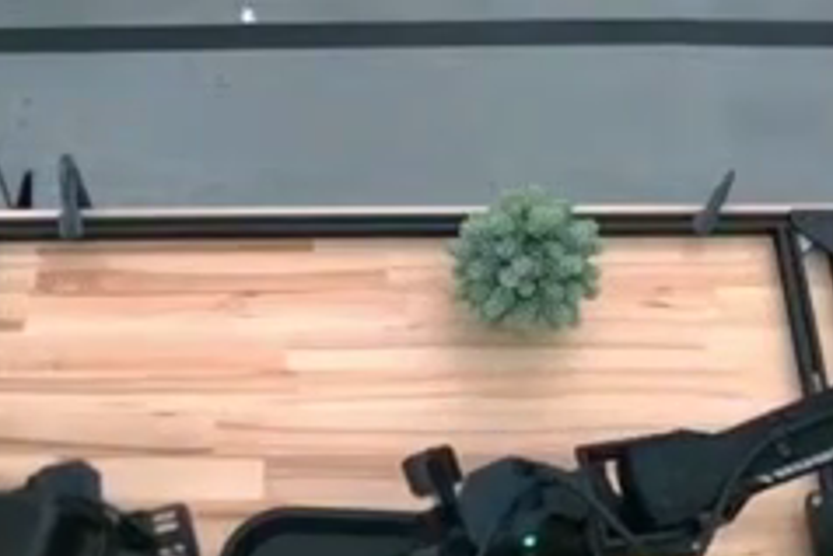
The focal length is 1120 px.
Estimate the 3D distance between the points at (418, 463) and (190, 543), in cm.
22.9
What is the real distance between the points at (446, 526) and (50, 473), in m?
0.34
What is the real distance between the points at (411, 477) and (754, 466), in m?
0.25
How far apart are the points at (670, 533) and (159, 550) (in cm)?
43.4
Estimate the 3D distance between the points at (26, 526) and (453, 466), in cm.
32.1
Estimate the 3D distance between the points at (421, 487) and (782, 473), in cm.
26.1
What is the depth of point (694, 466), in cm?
74.8
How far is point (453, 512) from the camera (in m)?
0.86
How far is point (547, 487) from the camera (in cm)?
72.8
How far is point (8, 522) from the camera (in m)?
0.78
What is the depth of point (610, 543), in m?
0.75
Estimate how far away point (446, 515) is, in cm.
86.3
